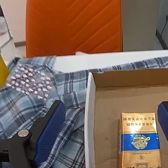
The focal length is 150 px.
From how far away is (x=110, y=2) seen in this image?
0.40 meters

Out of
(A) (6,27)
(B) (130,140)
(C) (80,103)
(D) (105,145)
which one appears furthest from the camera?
(A) (6,27)

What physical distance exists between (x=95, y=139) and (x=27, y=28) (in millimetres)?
505

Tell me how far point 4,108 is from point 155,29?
104.2cm

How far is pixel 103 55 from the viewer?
0.34m

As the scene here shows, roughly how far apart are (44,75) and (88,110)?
5.46 inches

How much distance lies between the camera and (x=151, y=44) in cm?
104.0

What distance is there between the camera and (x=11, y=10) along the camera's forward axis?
4.412ft

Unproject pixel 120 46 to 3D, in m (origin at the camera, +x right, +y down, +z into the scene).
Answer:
(0.117, -0.121, 0.465)

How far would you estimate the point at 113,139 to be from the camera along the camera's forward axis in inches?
8.24

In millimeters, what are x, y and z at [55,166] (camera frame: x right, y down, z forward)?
(-45, 119, 194)

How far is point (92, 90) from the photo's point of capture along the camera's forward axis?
242mm

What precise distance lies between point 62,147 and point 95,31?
1.238 ft

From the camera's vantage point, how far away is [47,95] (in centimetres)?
27.6

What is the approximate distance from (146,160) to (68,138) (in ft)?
0.40

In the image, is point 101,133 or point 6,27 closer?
point 101,133

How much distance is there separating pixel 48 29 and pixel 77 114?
397 mm

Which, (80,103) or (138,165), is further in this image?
(80,103)

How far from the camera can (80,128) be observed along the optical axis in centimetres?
23.7

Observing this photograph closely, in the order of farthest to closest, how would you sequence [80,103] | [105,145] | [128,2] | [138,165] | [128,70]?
[128,2] > [80,103] > [128,70] > [105,145] > [138,165]

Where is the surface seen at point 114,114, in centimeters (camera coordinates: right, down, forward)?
(4.7, 5.0, 23.4)

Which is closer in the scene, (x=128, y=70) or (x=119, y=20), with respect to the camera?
(x=128, y=70)

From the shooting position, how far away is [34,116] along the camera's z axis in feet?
0.78
